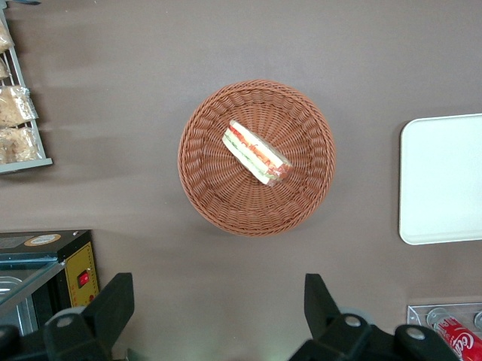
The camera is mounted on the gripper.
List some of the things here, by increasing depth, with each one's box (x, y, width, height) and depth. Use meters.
- wrapped sandwich: [222, 120, 71, 66]; 0.485 m
- black yellow toaster oven: [0, 230, 99, 105]; 0.486 m
- gray wire rack: [0, 0, 53, 174]; 0.543 m
- packaged bread: [0, 86, 37, 42]; 0.549 m
- packaged bread: [0, 138, 12, 27]; 0.558 m
- packaged bread: [0, 127, 41, 35]; 0.565 m
- red soda bottle: [427, 308, 55, 53]; 0.597 m
- brown wicker basket: [178, 80, 157, 156]; 0.598 m
- white tray: [399, 114, 83, 130]; 0.601 m

